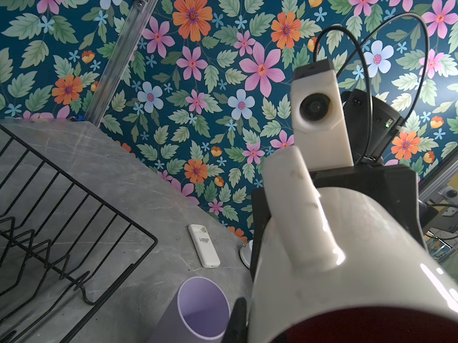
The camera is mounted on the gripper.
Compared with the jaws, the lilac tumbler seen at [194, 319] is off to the left.
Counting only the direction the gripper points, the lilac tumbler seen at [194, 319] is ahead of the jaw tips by 16.0 centimeters.
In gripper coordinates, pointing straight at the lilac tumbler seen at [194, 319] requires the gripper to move down.
